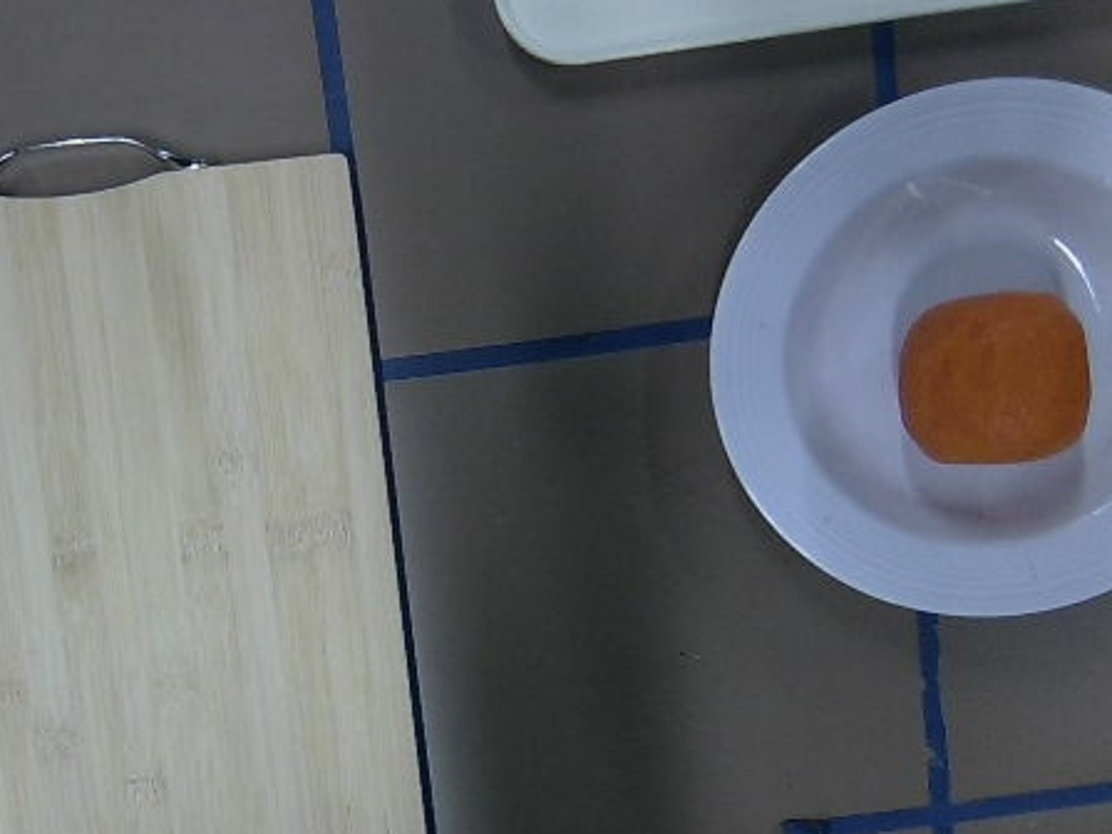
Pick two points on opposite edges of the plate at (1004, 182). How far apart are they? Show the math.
True span ≈ 22.3 cm
Edge pixels: (943, 88), (943, 611)
Span in pixels = 611 - 88 = 523 px
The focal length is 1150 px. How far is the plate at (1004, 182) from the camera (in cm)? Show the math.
Distance from the camera = focal length * true span / span in pixels = 1150 * 22.3 / 523 = 49.0 cm
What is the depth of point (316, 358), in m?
0.503
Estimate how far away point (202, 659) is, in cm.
51.4
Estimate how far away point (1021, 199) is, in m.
0.490
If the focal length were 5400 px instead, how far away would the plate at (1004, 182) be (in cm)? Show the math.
Distance from the camera = focal length * true span / span in pixels = 5400 * 22.3 / 523 = 230.2 cm
